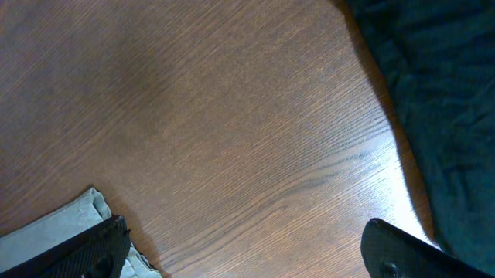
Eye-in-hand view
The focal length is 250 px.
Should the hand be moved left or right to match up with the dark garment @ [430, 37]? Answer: Looks like right.
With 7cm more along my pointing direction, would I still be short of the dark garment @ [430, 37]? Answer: Yep
